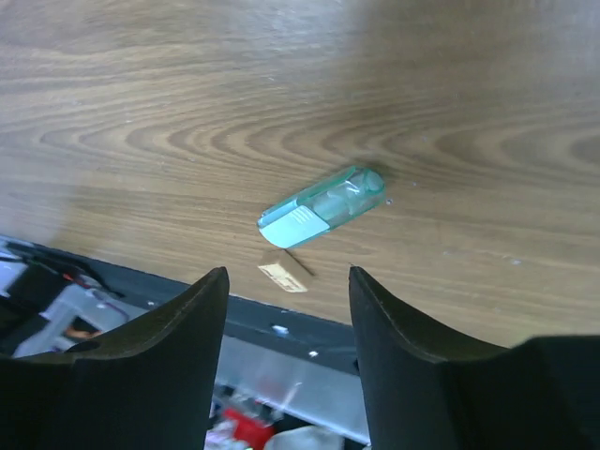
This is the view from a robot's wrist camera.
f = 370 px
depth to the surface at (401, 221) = 0.178 meters
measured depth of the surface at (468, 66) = 0.110 meters
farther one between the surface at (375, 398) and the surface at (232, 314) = The surface at (232, 314)
